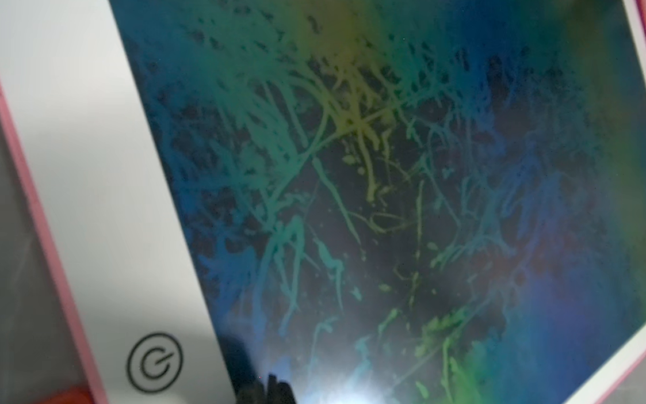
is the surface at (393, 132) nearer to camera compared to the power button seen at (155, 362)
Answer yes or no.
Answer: No.
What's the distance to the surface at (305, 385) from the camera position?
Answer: 10.2 centimeters.
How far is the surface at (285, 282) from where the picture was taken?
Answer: 10.0 centimeters.
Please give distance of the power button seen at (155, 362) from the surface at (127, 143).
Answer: 4.6 centimeters.
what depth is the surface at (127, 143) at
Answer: 8.2 centimeters.
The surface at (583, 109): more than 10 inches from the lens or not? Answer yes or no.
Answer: No.
